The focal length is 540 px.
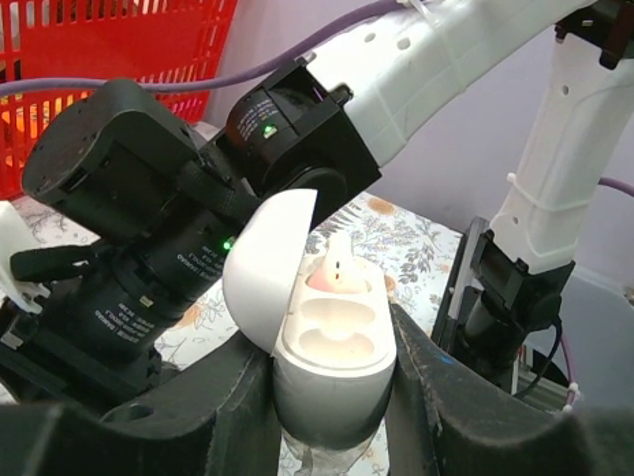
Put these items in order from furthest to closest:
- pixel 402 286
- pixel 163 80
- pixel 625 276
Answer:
pixel 625 276 > pixel 163 80 > pixel 402 286

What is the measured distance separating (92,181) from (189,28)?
48.5 cm

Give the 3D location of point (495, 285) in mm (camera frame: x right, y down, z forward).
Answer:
(168, 44, 496)

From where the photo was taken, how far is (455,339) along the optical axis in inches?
22.19

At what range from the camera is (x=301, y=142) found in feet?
0.890

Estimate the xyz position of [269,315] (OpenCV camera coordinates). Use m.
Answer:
(-0.009, 0.014, 0.100)

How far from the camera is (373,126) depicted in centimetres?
28.5

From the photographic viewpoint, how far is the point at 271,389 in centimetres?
10.7

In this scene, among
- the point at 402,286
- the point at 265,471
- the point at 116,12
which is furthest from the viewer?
the point at 402,286

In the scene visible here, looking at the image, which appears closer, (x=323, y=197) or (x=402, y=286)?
(x=323, y=197)

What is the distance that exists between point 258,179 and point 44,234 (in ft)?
1.179

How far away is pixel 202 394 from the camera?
0.084m

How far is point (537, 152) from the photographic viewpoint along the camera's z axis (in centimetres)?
41.2

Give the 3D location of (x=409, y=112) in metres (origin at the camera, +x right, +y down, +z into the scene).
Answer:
(0.051, -0.068, 0.293)

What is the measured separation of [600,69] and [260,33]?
54.9 centimetres

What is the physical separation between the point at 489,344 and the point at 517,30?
33.7cm

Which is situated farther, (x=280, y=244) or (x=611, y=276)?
(x=611, y=276)

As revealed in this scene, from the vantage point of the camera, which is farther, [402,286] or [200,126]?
[200,126]

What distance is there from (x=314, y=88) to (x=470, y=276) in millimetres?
460

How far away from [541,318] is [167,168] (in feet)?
1.216

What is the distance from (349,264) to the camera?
0.414ft

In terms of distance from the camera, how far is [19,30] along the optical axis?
46.8 centimetres

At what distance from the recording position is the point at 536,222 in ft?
1.415
